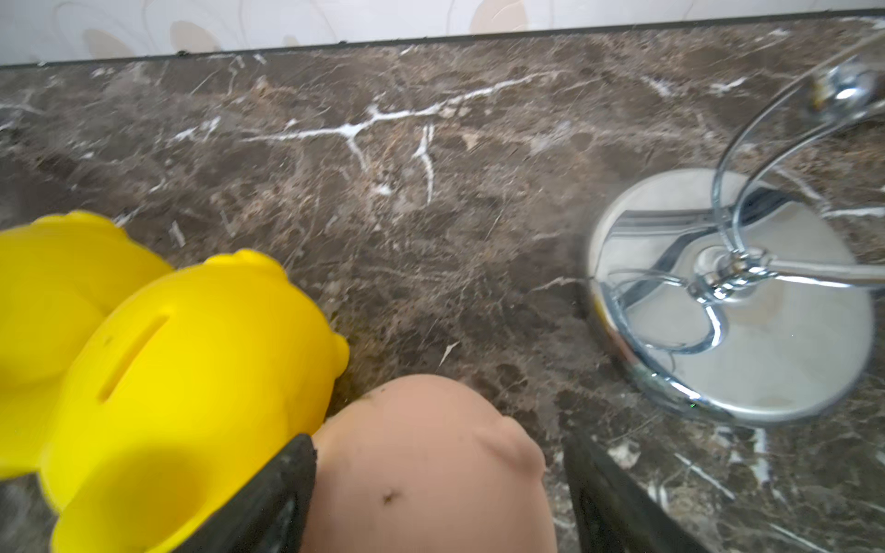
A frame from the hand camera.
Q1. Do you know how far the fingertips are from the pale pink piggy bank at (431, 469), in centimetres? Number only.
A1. 0.6

